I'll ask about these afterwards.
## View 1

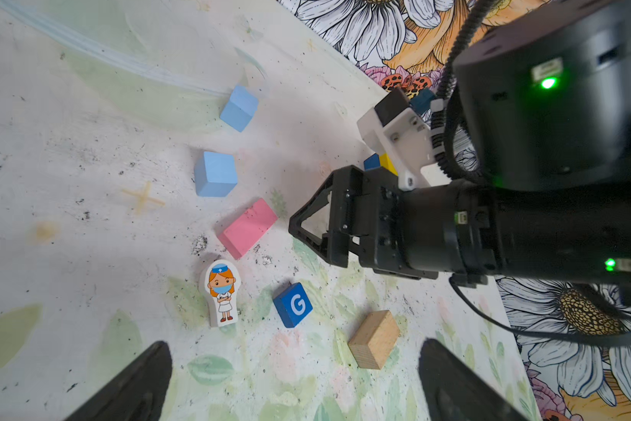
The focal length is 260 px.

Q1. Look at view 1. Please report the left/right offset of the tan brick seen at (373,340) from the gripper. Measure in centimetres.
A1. 8.7 centimetres right

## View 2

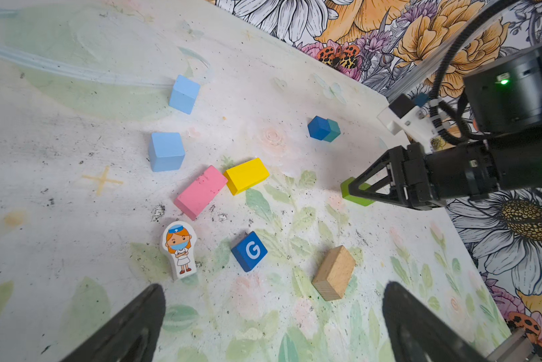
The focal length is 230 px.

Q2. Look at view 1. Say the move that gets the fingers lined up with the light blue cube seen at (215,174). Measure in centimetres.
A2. 7.1 centimetres left; 0.9 centimetres up

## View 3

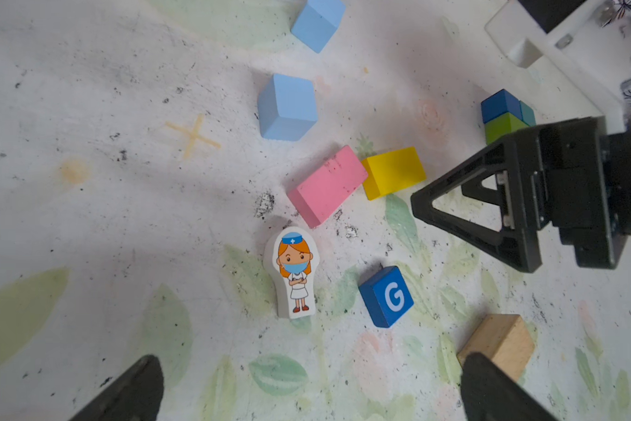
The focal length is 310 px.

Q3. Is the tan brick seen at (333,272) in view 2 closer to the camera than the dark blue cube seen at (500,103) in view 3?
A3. yep

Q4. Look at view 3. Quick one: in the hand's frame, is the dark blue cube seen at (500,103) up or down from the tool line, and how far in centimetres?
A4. 1.5 centimetres up

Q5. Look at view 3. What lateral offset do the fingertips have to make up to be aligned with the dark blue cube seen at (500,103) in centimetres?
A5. 22.5 centimetres right

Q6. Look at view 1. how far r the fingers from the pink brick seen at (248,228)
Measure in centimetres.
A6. around 16.9 centimetres

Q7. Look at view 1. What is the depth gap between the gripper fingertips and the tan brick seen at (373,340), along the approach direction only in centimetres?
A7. around 13.1 centimetres

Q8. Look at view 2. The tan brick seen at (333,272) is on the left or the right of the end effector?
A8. right

